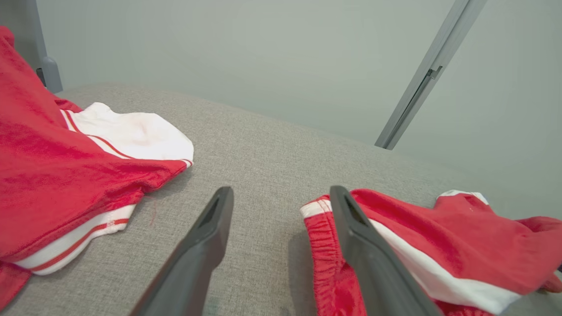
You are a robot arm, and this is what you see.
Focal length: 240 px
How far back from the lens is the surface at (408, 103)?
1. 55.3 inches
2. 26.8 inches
2
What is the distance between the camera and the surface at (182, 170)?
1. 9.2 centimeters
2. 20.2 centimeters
2
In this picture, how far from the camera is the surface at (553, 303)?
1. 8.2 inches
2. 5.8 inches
1
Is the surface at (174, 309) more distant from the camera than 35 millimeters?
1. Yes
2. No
1
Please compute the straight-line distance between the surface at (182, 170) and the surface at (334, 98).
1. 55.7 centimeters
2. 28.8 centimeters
1
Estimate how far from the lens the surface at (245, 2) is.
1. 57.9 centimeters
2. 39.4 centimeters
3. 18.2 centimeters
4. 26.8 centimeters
1
